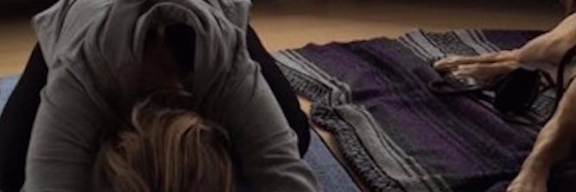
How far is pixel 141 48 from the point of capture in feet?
3.86

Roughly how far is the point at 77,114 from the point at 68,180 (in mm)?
87

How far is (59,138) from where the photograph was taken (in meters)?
1.14

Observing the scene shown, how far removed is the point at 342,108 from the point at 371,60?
410mm

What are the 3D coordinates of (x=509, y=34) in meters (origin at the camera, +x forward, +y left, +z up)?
(2.86, -0.67, 0.19)

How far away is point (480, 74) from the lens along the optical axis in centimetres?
243

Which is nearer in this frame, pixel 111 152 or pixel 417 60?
pixel 111 152

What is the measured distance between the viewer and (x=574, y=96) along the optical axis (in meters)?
1.95

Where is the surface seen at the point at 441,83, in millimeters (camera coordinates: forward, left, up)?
(2390, -385, 32)

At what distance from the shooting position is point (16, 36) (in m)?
3.05

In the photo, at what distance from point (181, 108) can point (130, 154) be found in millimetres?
123

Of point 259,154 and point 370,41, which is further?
point 370,41

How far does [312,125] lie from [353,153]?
8.6 inches

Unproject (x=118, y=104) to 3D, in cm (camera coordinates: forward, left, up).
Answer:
(118, 21, -1)

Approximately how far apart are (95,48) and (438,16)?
7.09ft

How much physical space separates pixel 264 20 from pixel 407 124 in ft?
3.78

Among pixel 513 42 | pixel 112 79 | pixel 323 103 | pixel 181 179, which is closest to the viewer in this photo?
pixel 181 179

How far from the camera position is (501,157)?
6.34 ft

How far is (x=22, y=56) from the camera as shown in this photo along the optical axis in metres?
2.84

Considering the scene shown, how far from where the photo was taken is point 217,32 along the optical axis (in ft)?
4.00

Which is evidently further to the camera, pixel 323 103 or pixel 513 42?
pixel 513 42

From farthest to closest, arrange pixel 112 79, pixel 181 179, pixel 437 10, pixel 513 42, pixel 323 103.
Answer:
pixel 437 10 → pixel 513 42 → pixel 323 103 → pixel 112 79 → pixel 181 179

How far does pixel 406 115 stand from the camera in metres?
2.20
